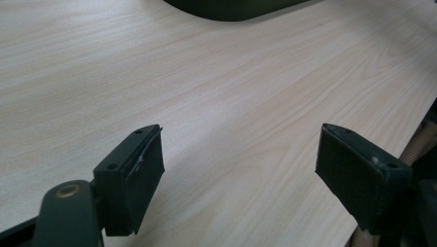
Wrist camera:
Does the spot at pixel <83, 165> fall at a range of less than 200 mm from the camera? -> yes
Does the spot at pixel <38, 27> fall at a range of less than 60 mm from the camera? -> no
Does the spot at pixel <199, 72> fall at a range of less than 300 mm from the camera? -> yes
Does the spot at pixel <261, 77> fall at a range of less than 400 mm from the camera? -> yes
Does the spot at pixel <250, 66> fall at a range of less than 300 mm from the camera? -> yes
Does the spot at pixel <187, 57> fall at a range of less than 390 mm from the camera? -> yes
